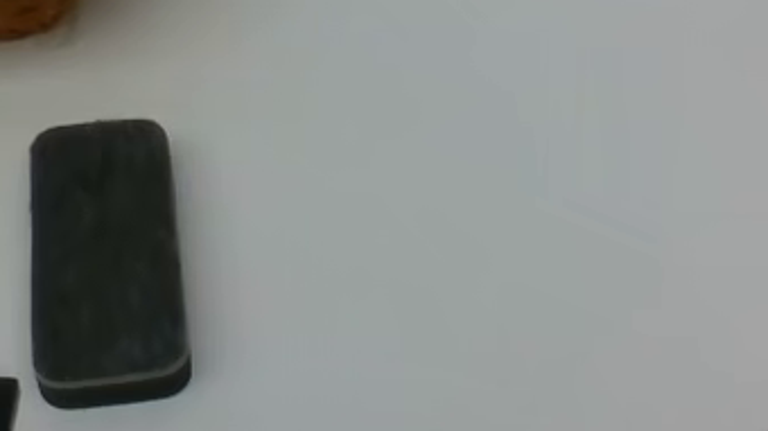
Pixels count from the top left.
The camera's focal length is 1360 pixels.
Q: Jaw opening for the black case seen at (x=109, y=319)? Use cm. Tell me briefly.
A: To grasp the black case seen at (x=109, y=319), the gripper must open about 4.8 cm.
